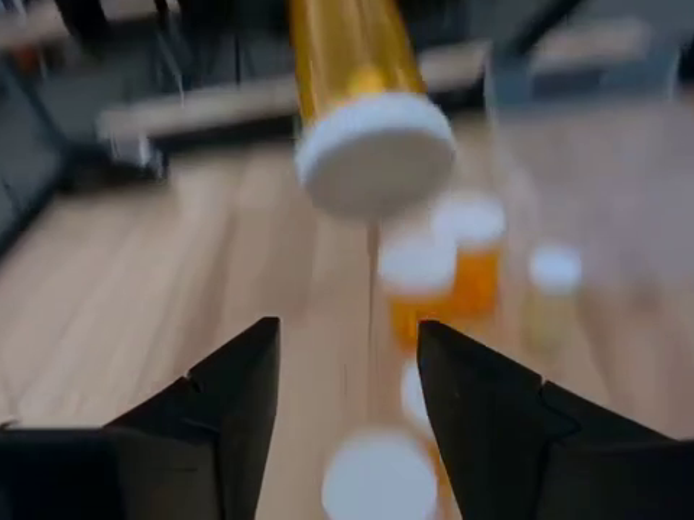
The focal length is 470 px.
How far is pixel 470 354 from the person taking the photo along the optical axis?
0.284 ft

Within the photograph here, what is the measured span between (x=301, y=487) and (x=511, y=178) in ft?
1.044

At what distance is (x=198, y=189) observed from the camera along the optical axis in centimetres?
50.9

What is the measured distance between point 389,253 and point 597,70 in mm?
308

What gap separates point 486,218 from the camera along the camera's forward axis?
0.965 ft

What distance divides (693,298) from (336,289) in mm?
233

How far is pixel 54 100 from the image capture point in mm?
3079

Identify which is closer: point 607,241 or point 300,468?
point 300,468

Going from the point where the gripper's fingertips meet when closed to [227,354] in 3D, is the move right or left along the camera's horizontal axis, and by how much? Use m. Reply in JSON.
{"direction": "left", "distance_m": 0.024}

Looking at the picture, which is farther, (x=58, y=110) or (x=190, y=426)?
(x=58, y=110)

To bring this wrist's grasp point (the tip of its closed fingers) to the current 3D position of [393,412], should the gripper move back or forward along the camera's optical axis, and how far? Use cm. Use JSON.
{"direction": "forward", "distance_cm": 16.9}

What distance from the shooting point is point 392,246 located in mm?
286

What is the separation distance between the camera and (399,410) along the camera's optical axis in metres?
0.279

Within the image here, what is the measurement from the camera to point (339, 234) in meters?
0.412

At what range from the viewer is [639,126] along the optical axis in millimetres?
462

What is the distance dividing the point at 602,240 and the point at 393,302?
0.176 m

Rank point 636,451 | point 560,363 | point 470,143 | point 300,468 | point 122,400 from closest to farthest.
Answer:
point 636,451 → point 300,468 → point 560,363 → point 122,400 → point 470,143

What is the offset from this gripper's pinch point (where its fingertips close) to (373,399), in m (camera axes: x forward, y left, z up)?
(0.177, -0.013, -0.065)

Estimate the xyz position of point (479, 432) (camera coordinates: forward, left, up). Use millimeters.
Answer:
(79, -22, -29)

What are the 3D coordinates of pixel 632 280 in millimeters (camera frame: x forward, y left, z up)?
(325, -191, -14)

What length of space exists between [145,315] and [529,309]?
0.288 metres

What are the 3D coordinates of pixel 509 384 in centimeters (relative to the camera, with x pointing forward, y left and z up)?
(7.4, -2.5, -1.9)

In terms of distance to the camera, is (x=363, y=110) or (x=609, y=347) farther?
(x=609, y=347)

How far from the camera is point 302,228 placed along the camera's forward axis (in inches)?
16.82

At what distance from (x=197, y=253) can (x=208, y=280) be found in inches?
1.72

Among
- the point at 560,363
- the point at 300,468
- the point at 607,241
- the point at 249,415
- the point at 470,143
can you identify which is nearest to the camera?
the point at 249,415

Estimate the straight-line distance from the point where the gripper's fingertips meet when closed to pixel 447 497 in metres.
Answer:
0.173
